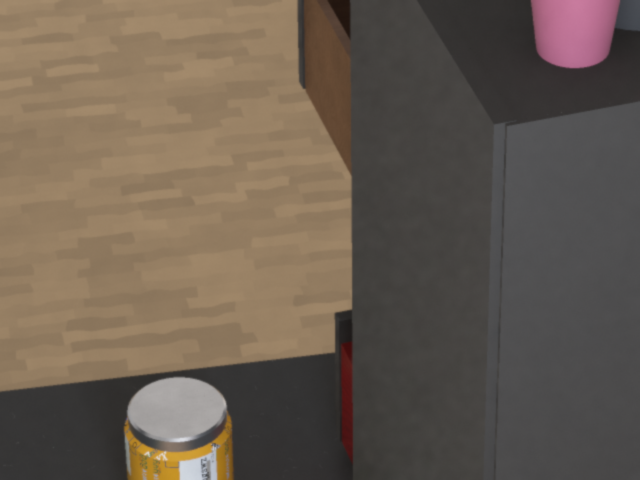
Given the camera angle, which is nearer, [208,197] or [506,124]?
[506,124]

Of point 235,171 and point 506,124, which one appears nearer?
point 506,124

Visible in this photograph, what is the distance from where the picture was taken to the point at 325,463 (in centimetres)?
252.4

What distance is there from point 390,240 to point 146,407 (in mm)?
350

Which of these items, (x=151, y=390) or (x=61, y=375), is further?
(x=61, y=375)

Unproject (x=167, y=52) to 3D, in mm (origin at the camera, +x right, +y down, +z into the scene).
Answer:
(-224, -276, 4250)

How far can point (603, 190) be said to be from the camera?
6.169ft

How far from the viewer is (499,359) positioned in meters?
1.940

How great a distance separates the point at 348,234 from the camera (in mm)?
3889

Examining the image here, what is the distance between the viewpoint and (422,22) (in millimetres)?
1941

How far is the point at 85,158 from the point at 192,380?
1.654 metres

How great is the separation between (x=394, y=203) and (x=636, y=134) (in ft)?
0.937

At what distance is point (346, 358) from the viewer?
2447mm

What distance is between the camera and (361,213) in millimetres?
2201

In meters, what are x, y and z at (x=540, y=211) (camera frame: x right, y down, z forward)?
(0.143, -0.019, 1.875)

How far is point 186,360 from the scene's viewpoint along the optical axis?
144.85 inches

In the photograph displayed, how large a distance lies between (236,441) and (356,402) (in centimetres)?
24.3
